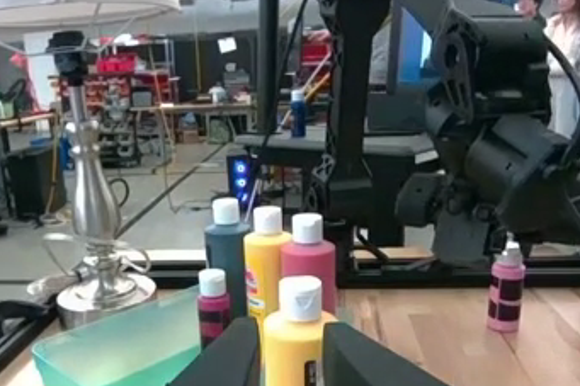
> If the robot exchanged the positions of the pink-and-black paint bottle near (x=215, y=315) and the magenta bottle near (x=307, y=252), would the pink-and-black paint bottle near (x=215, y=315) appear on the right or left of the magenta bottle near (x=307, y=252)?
Right.
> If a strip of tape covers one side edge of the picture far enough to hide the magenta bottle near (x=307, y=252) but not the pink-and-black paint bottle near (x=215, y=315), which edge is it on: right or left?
Right.
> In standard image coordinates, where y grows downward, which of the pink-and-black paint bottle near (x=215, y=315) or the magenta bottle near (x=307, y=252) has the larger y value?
The pink-and-black paint bottle.
